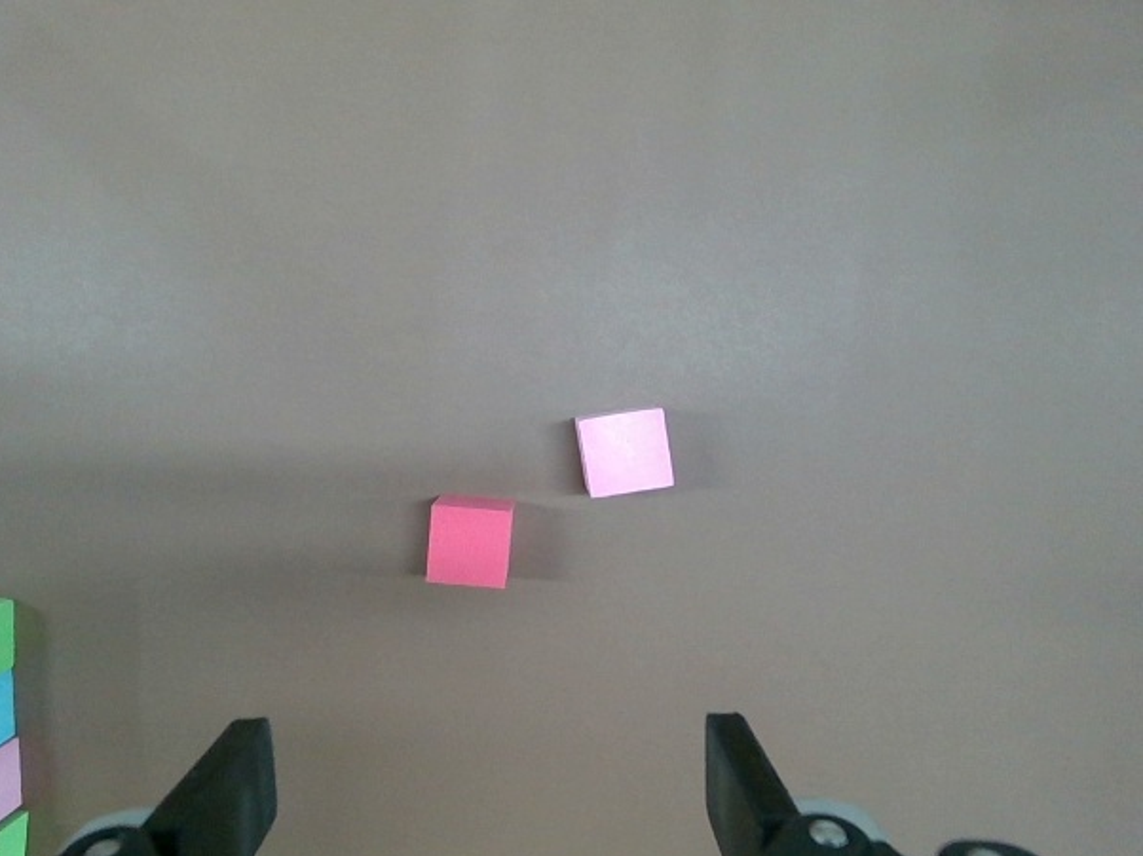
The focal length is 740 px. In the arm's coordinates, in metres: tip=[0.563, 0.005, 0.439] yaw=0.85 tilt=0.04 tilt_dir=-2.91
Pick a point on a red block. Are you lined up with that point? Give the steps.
Red block: pixel (473, 541)
Spot straight below the gripper: (540, 482)
Offset right in the image ≈ -0.049 m
Offset up in the image ≈ -0.037 m
Image right, in the arm's axes = (cos(yaw), sin(yaw)) = (cos(0.85), sin(0.85)) = (0.660, 0.751)
Image up, in the arm's axes = (-sin(yaw), cos(yaw)) = (-0.751, 0.660)
Move = offset right · image right + offset up · image up = -0.049 · (0.660, 0.751) + (-0.037) · (-0.751, 0.660) = (-0.005, -0.061) m
New position = tip + move = (0.563, 0.005) + (-0.005, -0.061) = (0.558, -0.056) m
Length of the move = √((-0.005)² + (-0.061)²) = 0.061 m
Lined up (within 0.02 m)? 0.061 ≥ 0.02, so no
